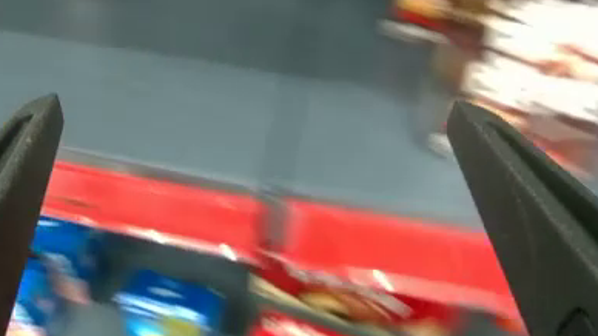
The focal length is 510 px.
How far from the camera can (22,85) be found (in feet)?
1.218

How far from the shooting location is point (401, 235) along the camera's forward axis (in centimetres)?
35.0

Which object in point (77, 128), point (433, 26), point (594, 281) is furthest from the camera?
point (433, 26)

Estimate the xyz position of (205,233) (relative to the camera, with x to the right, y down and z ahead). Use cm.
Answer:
(-7.0, 4.8, 37.4)

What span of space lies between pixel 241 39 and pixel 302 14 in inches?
2.94

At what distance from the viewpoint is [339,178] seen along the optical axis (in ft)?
1.147

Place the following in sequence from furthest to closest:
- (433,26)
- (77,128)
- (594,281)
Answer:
(433,26)
(77,128)
(594,281)

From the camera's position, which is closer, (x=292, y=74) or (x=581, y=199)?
(x=581, y=199)

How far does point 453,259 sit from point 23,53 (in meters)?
0.369

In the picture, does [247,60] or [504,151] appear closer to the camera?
[504,151]

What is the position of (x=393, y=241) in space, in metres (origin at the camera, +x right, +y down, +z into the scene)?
(0.060, 0.047, 0.353)

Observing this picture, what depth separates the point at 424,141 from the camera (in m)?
0.383

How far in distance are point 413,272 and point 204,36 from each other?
25.8 centimetres

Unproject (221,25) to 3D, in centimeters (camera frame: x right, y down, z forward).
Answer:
(-7.2, -13.2, 45.7)

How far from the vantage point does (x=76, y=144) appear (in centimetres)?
33.8

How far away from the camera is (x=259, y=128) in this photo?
1.218 feet

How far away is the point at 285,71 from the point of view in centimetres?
42.2

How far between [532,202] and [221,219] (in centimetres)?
28.3

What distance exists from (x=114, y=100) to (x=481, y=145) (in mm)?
316

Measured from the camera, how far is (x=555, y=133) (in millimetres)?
383

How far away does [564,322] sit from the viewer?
92mm

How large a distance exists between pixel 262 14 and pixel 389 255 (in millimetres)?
253
